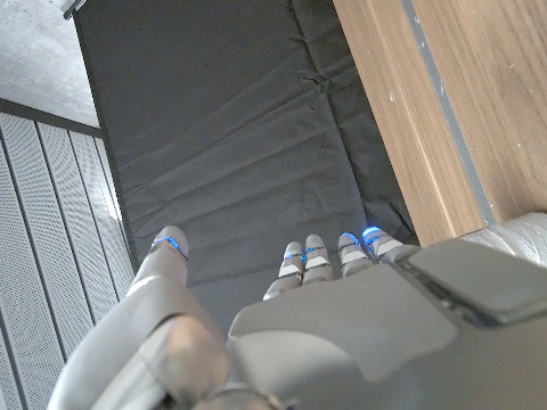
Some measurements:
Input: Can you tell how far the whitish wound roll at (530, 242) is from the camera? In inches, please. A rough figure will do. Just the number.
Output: 8
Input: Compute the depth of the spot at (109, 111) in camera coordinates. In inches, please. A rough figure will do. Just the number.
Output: 35
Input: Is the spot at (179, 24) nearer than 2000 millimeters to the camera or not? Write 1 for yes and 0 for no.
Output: 1
